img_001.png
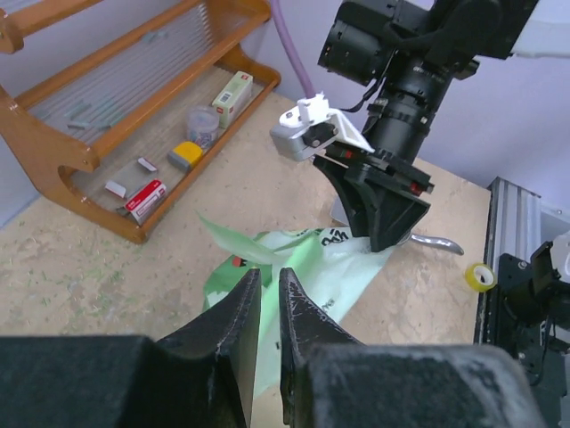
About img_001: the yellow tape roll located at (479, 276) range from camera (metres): 0.603
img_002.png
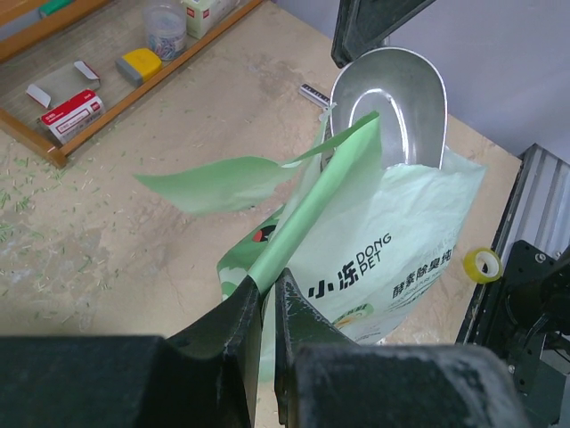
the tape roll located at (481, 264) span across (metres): 0.053
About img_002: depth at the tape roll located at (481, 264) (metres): 0.483
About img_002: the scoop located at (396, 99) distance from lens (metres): 0.250
